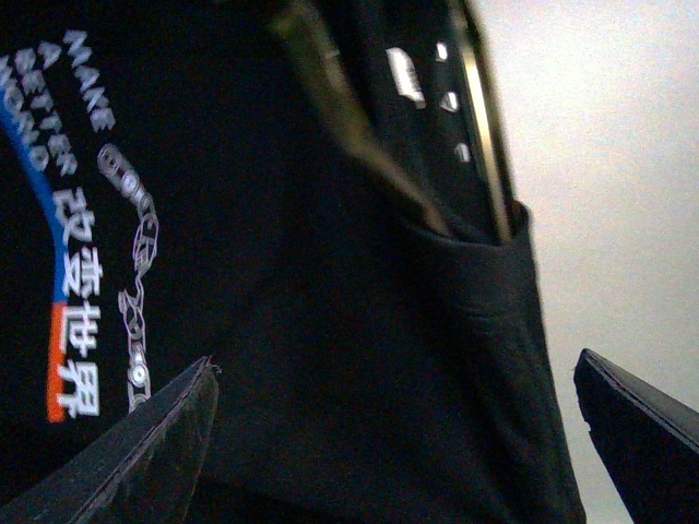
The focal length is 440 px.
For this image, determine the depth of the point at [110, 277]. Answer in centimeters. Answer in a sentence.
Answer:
Along the camera's viewing axis, the point at [110, 277] is 24.9 cm out.
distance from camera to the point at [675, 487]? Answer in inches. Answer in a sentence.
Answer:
The z-distance from the camera to the point at [675, 487] is 2.9 in.
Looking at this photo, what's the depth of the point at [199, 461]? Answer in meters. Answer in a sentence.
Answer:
From where the picture was taken, the point at [199, 461] is about 0.092 m away.
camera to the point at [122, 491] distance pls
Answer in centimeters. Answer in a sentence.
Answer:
Relative to the camera, the point at [122, 491] sits at a depth of 6.6 cm.
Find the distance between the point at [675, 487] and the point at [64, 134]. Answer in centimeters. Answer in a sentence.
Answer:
From the point at [675, 487] to the point at [64, 134] it is 29.8 cm.
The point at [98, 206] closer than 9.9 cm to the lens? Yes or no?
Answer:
no
